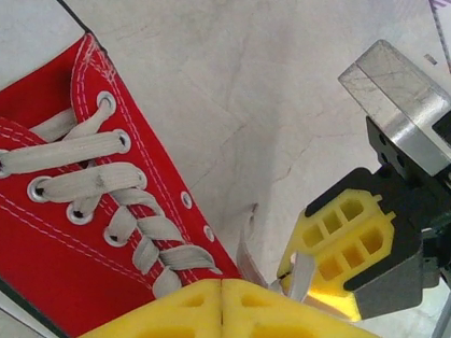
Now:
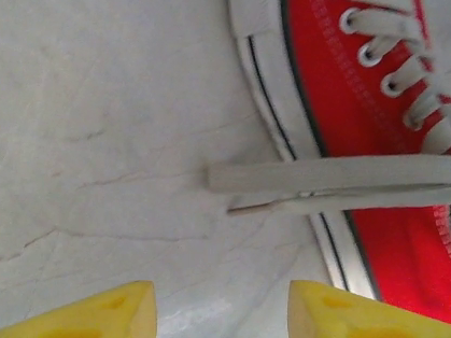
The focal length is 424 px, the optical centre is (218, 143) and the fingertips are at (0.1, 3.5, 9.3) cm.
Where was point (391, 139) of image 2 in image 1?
[137, 282]
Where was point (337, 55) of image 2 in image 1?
[40, 227]
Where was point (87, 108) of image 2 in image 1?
out of view
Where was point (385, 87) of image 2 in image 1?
[109, 239]
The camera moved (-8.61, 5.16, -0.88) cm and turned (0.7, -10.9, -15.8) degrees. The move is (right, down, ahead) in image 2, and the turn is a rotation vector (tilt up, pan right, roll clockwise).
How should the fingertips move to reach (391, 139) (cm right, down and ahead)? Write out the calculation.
Same point in image 1: (137, 282)
Lens distortion: small
Without the rotation = (137, 282) rotated by (-0.7, 10.9, 15.8) degrees = (183, 268)
Parallax in x = 183 − 391 = -208 px
Pixels from centre = 183 − 218 = -35 px
Depth = (focal length × move right − pixels from centre × move ahead) / parallax = (424 × (-8.61) − (-35) × (-0.88)) / (-208) = (-3650.64 − 30.8) / (-208) = -3681.44 / (-208) = 17.7 cm
Right of the camera = (x − centre x) × depth / focal length = (391 − 218) × 17.7 / 424 = 7.2 cm
Down from the camera = (y − centre y) × depth / focal length = (139 − 143) × 17.7 / 424 = -0.2 cm
Offset = (right, down, depth) − fingertips = (7.2, -0.2, 17.7) − (0.1, 3.5, 9.3) = (7.1, -3.7, 8.4) cm
Is that point where the fingertips would close? no
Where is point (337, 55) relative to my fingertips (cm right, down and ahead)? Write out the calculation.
Same point in image 1: (40, 227)
Lens distortion: small
Without the rotation = (40, 227) rotated by (-0.7, 10.9, 15.8) degrees = (112, 189)
Parallax in x = 112 − 337 = -225 px
Pixels from centre = 112 − 218 = -106 px
Depth = (focal length × move right − pixels from centre × move ahead) / parallax = (424 × (-8.61) − (-106) × (-0.88)) / (-225) = (-3650.64 − 93.28) / (-225) = -3743.92 / (-225) = 16.6 cm
Right of the camera = (x − centre x) × depth / focal length = (337 − 218) × 16.6 / 424 = 4.7 cm
Down from the camera = (y − centre y) × depth / focal length = (55 − 143) × 16.6 / 424 = -3.4 cm
Offset = (right, down, depth) − fingertips = (4.7, -3.4, 16.6) − (0.1, 3.5, 9.3) = (4.6, -6.9, 7.3) cm
Is that point where the fingertips would close? no
